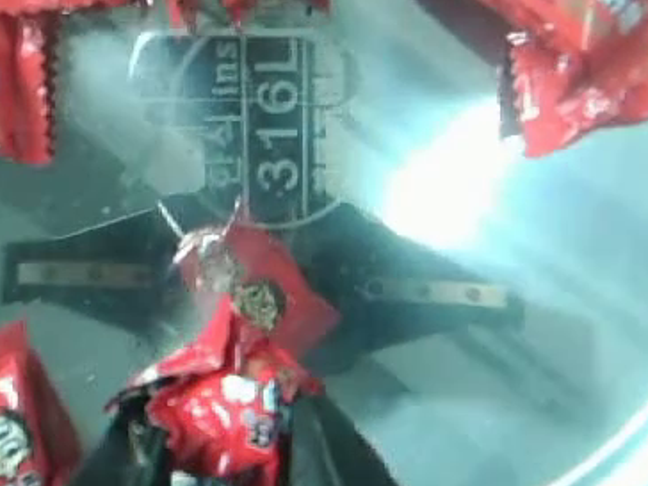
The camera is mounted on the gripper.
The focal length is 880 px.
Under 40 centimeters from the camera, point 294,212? Yep.
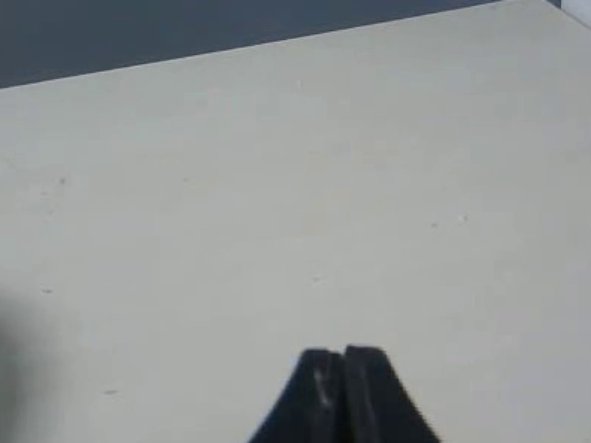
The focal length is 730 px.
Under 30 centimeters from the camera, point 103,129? Nope.
